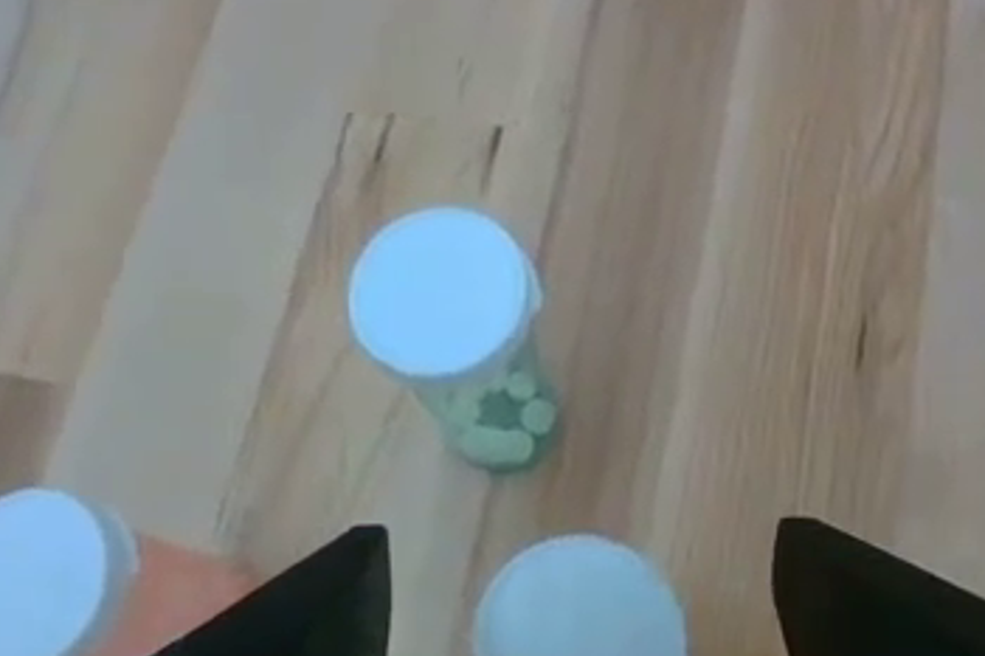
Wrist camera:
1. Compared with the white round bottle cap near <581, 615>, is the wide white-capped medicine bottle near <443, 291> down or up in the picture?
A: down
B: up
B: up
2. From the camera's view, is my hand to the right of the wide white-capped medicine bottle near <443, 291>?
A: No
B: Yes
B: Yes
